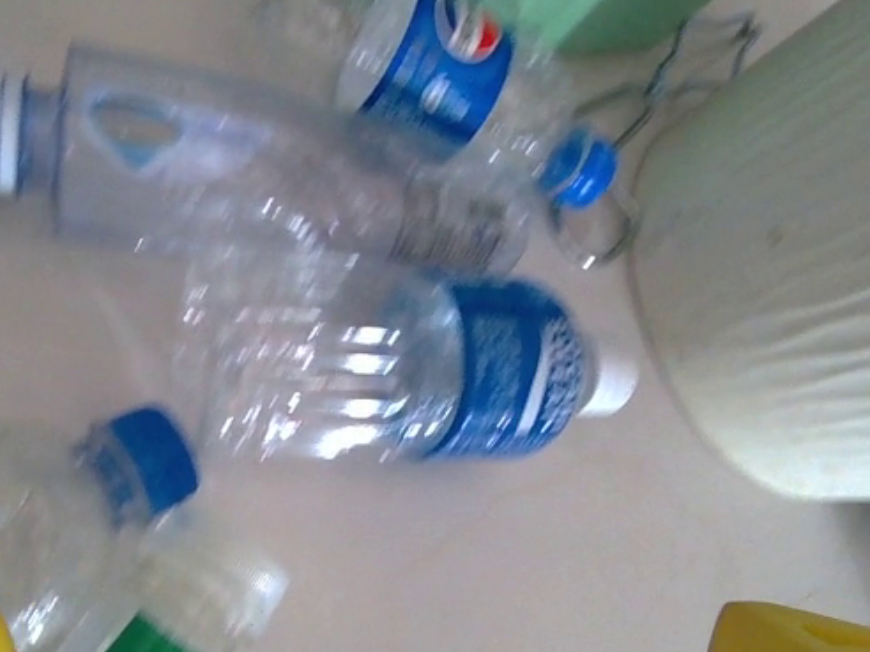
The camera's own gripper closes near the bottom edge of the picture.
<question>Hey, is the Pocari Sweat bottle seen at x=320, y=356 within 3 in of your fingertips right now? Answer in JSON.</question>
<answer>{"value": false}</answer>
